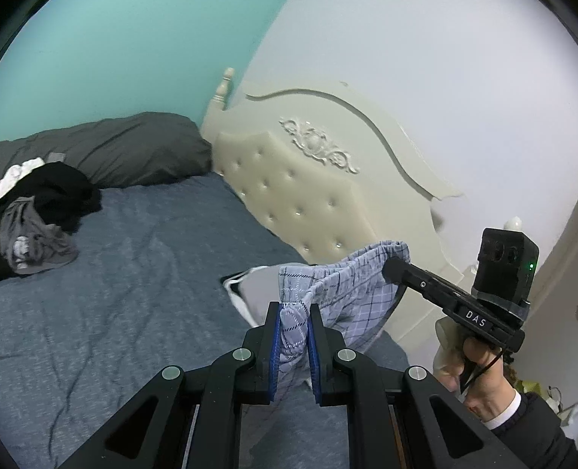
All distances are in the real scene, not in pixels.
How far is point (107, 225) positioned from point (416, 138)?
1.04 metres

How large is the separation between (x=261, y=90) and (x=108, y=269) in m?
0.89

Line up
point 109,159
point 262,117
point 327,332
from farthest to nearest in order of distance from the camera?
point 262,117 → point 109,159 → point 327,332

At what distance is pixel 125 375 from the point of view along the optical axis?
1.040 feet

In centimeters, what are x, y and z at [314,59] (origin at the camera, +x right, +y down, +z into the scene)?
(10.6, -76.2, 80.0)

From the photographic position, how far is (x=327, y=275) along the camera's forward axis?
0.416 feet

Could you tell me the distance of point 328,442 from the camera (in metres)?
0.34

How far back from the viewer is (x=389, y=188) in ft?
2.11

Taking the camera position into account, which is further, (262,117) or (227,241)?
(262,117)

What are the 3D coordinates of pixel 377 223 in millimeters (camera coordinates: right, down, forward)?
(274, -36, 686)

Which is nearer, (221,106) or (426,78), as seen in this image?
(426,78)

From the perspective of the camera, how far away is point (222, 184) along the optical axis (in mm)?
1049

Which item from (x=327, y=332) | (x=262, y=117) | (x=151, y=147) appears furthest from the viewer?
(x=262, y=117)

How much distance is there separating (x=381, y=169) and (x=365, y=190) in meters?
0.08

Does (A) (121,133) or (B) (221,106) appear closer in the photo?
(A) (121,133)

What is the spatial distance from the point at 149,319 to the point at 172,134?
762 millimetres

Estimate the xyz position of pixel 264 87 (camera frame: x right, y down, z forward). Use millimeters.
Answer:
(-107, -634, 856)

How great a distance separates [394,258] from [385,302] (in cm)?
4.1

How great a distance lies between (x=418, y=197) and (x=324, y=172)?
0.32 meters

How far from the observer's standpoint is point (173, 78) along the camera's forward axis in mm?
851

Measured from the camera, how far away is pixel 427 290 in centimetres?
16.8

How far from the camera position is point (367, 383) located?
0.192 feet

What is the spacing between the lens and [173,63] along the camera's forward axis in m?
0.79
